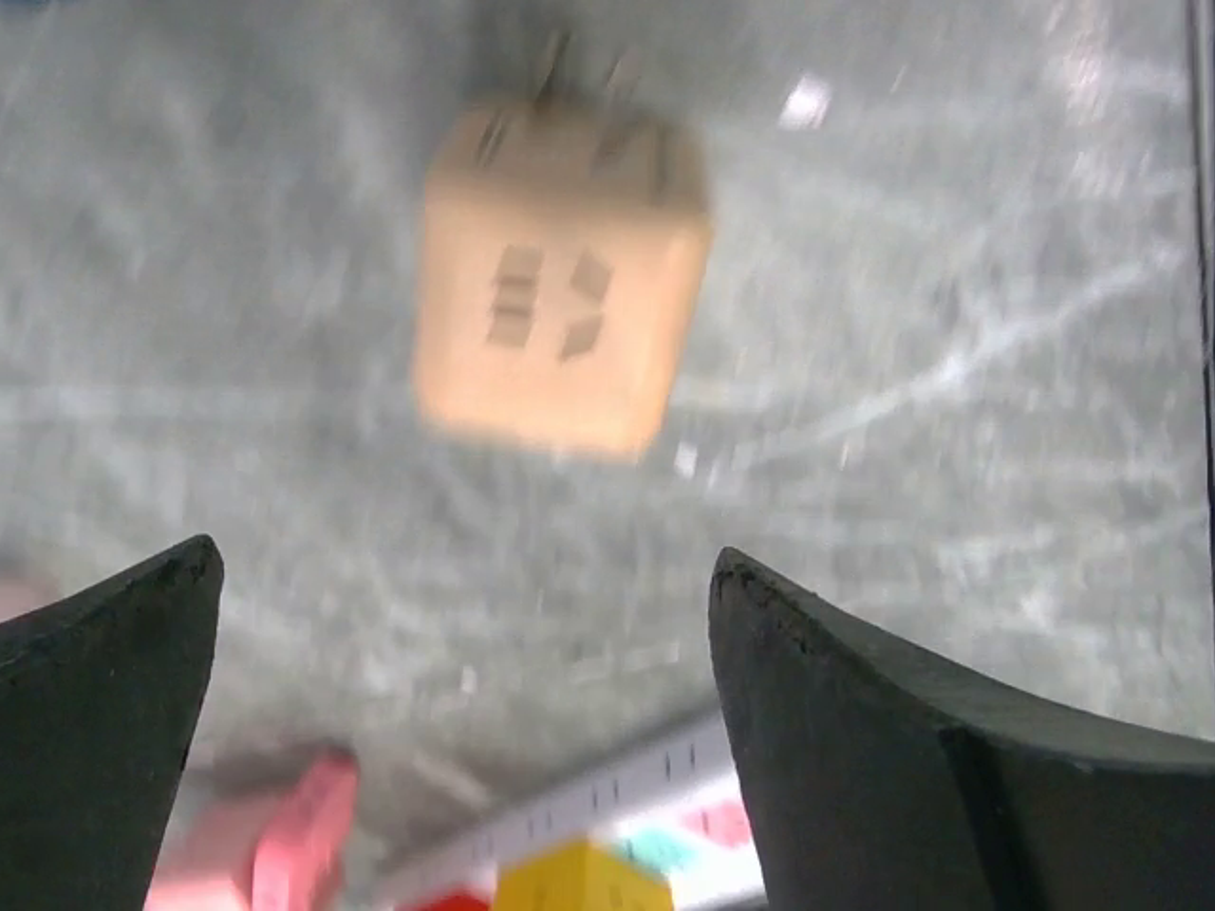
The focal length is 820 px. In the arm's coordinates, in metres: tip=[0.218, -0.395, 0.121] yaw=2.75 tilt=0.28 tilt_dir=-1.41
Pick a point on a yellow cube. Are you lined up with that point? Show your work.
Yellow cube: pixel (559, 872)
Where the gripper would land: (499, 434)
Error right in the picture: about 0.023 m
Error up in the picture: about -0.244 m
Picture right, in the arm's axes = (cos(yaw), sin(yaw)) = (cos(2.75), sin(2.75)) = (-0.924, 0.382)
Picture up, in the arm's axes = (-sin(yaw), cos(yaw)) = (-0.382, -0.924)
Move = error right * picture right + error up * picture up = 0.023 * (-0.924, 0.382) + (-0.244) * (-0.382, -0.924) = (0.072, 0.234) m
New position = tip + move = (0.218, -0.395) + (0.072, 0.234) = (0.290, -0.161) m
Length of the move = sqrt(0.072^2 + 0.234^2) = 0.245 m
Lined up (within 0.02 m)? 0.245 >= 0.02, so no
